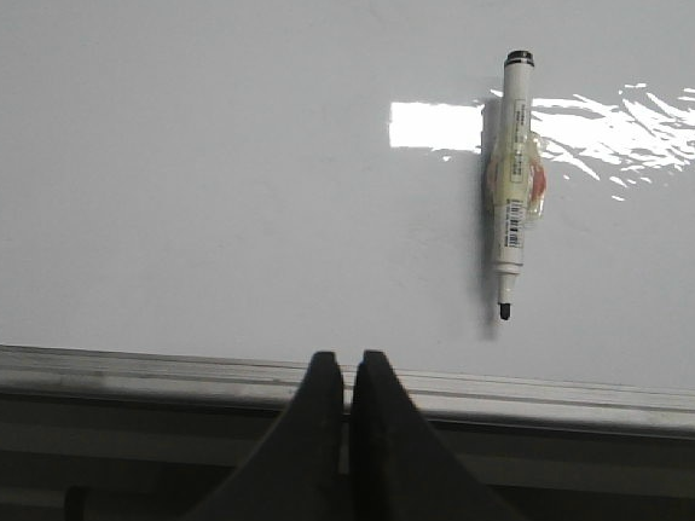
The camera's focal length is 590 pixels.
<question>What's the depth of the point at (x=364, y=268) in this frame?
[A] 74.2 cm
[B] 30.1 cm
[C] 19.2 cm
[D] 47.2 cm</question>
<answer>[B] 30.1 cm</answer>
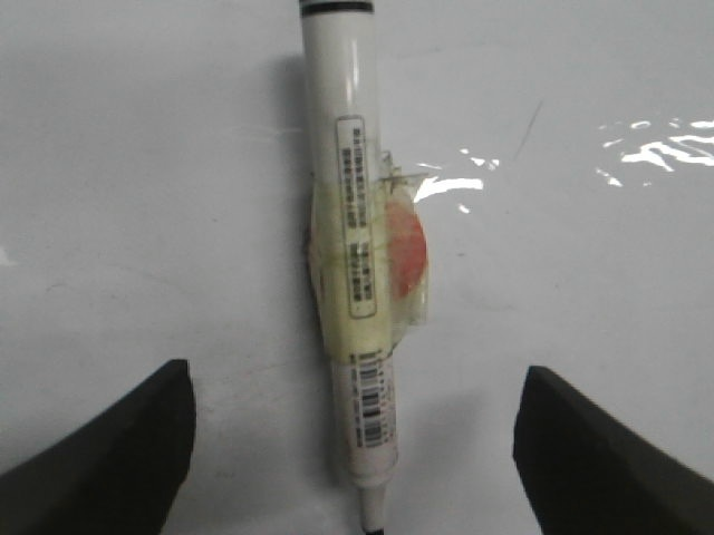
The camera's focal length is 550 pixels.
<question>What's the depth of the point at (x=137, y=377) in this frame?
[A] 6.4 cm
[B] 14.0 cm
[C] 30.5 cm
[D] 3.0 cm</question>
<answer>[B] 14.0 cm</answer>
